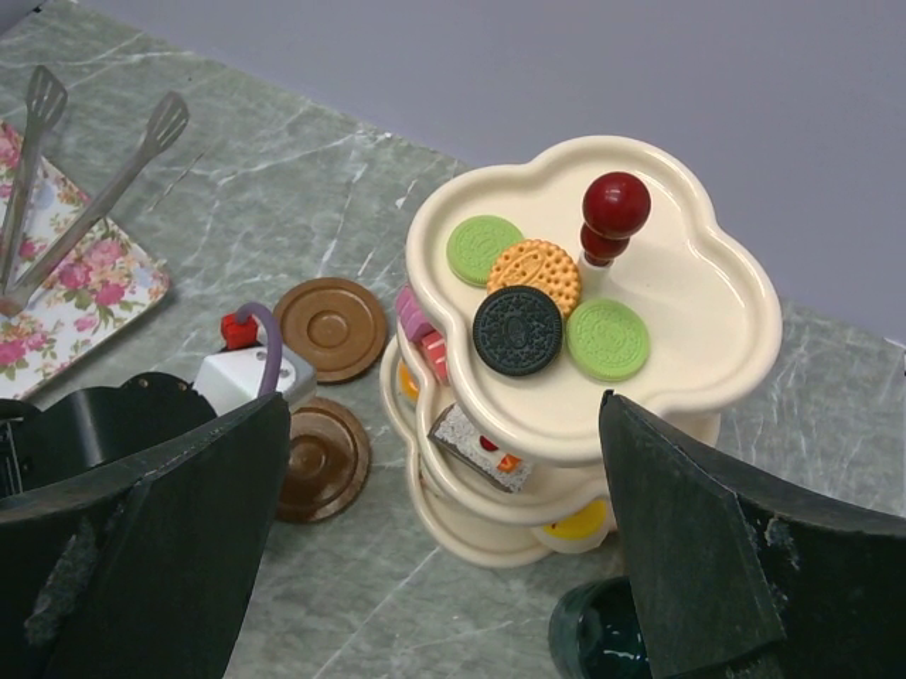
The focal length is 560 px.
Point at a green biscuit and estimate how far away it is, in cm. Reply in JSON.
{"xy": [479, 239], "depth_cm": 31.4}
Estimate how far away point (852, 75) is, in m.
0.44
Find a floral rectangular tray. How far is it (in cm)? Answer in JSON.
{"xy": [108, 282], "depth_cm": 52.4}
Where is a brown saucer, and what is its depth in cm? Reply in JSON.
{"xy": [331, 318], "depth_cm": 53.8}
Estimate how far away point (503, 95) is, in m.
0.58
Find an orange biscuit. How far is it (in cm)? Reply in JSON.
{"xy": [535, 262], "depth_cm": 28.8}
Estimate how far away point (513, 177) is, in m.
0.33
